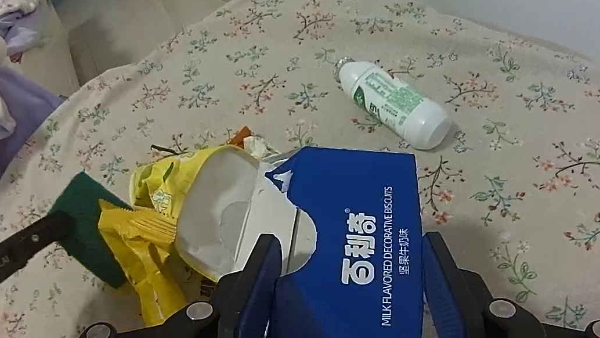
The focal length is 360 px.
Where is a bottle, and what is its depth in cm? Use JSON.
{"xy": [421, 121], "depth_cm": 27.0}
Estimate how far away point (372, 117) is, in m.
0.314
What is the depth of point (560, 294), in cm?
19.2
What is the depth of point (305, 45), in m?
0.395
